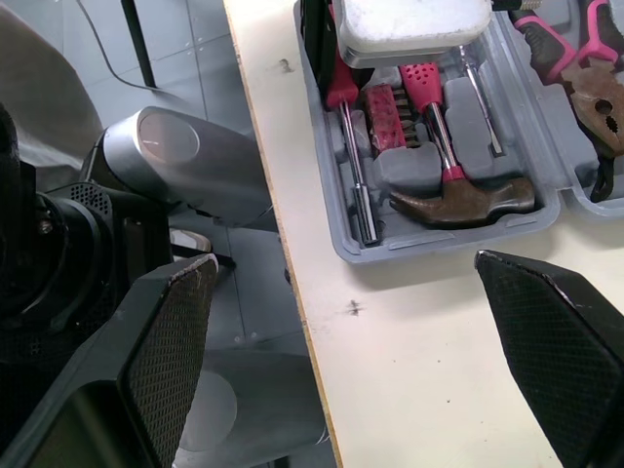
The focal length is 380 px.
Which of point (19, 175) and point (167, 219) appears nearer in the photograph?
point (19, 175)

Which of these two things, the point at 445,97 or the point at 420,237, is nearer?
the point at 420,237

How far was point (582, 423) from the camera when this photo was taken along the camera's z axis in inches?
2.50

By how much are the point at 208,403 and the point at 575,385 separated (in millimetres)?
276

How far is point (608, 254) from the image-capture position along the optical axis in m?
0.197

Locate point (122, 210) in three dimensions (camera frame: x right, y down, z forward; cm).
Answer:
(-14.6, -1.6, 28.9)

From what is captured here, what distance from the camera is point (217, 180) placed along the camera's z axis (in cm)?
37.9

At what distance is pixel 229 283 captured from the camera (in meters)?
1.030

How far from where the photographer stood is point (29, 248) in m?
0.216

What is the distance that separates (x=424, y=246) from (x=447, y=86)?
0.337 ft

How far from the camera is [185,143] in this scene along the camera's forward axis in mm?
361

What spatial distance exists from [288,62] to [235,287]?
81.4 cm

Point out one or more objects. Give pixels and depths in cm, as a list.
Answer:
- pink-handled pliers (596,97): 21.1 cm
- grey plastic tool case (430,245): 20.3 cm
- dotted pink handle (421,85): 23.3 cm

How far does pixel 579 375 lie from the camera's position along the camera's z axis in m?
0.064

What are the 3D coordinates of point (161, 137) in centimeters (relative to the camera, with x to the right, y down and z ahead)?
(-14.0, -8.5, 34.9)

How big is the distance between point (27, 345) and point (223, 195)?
204mm

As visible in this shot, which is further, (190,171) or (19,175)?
(190,171)

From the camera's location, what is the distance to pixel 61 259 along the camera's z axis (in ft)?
0.768
